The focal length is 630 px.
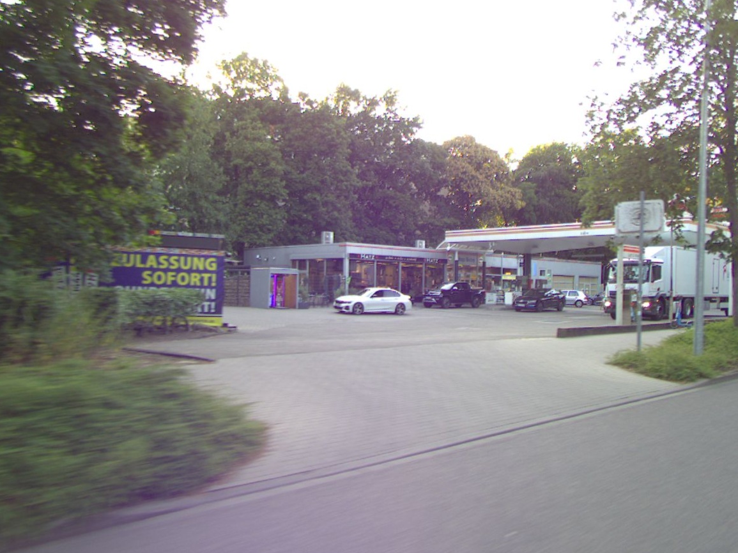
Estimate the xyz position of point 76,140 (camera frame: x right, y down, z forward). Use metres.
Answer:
(-6.52, -2.92, 14.01)

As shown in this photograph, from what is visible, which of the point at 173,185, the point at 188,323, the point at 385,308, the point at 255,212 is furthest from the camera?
the point at 255,212

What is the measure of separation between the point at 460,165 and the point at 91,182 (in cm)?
6158

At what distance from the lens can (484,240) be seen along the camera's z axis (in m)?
44.2

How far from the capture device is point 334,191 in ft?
191

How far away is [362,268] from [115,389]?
6013cm

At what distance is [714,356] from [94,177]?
1490cm

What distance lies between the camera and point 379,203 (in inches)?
2716

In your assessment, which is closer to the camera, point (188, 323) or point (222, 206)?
point (188, 323)

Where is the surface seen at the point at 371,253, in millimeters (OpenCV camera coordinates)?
(154, -1526, 43906)

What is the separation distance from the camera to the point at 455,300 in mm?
44488

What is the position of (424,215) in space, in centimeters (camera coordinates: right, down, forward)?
(644, -684, 7418)

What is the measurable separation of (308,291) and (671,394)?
95.3 ft

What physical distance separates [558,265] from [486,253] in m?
12.1

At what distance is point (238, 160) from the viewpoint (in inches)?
2146

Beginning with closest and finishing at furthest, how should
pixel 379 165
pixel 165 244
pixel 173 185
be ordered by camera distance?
pixel 165 244 < pixel 173 185 < pixel 379 165

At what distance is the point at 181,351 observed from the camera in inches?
495

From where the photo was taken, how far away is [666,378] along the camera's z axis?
11163mm

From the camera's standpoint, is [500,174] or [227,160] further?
[500,174]

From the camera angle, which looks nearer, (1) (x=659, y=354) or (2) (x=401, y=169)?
(1) (x=659, y=354)

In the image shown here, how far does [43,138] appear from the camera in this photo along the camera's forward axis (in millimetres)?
16506

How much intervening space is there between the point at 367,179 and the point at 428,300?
3146 centimetres

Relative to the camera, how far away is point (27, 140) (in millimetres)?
18950
